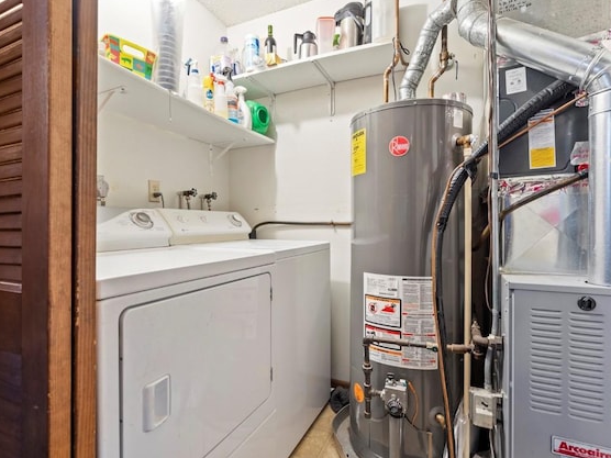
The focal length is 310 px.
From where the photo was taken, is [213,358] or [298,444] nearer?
[213,358]

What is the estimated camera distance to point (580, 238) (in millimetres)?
1072

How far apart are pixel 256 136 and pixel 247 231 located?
65 cm

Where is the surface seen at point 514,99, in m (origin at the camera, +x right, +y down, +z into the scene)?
(0.83, -0.52, 1.24)

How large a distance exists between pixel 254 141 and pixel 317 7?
40.3 inches

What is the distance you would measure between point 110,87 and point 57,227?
108 centimetres

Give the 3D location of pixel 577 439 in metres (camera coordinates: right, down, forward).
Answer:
(0.76, 0.59, 0.87)

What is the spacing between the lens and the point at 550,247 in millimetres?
1111

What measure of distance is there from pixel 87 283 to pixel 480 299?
1.66 meters

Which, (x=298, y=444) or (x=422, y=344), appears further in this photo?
(x=298, y=444)

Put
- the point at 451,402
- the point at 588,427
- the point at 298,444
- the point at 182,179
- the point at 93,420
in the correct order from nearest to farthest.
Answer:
1. the point at 93,420
2. the point at 588,427
3. the point at 451,402
4. the point at 298,444
5. the point at 182,179

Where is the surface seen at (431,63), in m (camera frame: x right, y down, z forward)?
(0.76, -1.00, 1.87)

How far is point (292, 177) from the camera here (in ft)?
7.37

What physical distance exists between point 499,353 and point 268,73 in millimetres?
1931

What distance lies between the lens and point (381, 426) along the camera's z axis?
1.39 m

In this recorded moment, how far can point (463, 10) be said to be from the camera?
136cm

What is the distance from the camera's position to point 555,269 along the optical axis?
1.10m

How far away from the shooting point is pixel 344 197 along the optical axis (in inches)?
82.2

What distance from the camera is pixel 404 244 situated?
132cm

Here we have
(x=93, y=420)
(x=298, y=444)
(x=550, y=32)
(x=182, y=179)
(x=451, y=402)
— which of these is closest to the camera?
(x=93, y=420)

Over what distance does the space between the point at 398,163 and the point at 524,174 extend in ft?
1.54

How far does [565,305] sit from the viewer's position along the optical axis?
89 cm

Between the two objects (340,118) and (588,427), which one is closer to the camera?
(588,427)
